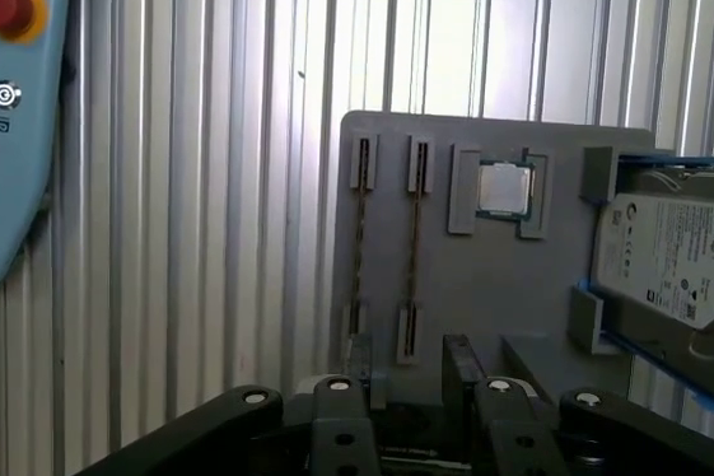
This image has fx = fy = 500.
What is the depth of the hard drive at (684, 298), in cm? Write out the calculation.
Actual size ~ 10.1 cm
Opposite edges: (684, 168), (684, 379)
Size in the image = 379 - 168 = 211 px
Depth = focal length * actual size / size in the image = 500 * 10.1 / 211 = 23.9 cm
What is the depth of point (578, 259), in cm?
33.3
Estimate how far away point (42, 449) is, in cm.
35.3
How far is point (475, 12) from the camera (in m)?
0.326
